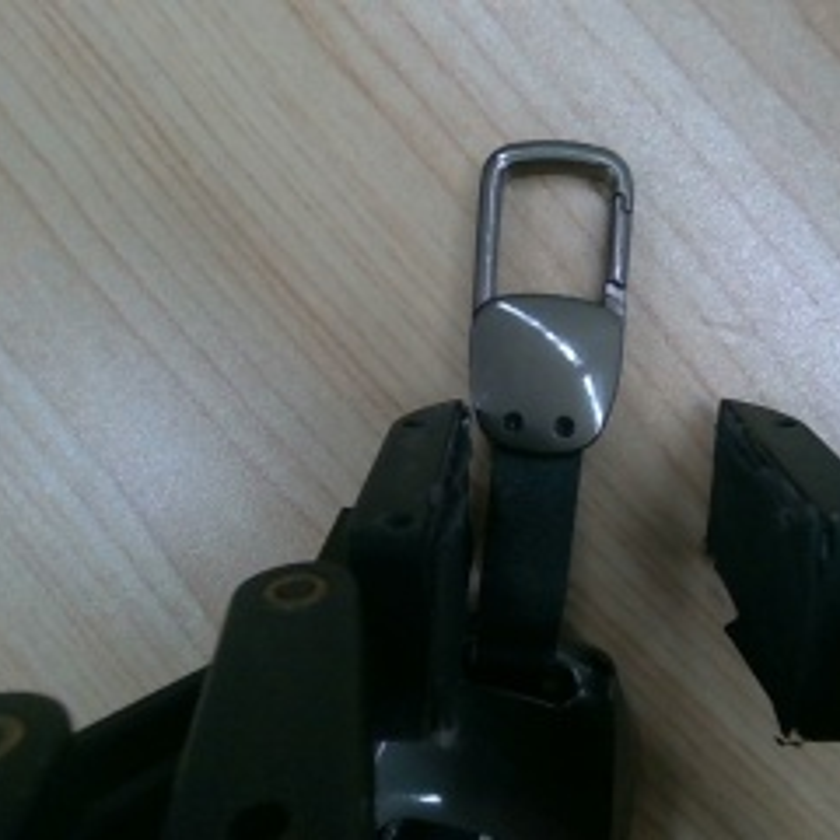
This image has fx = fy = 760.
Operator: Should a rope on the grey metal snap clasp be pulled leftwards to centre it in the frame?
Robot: yes
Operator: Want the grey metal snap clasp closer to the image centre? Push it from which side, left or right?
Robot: right
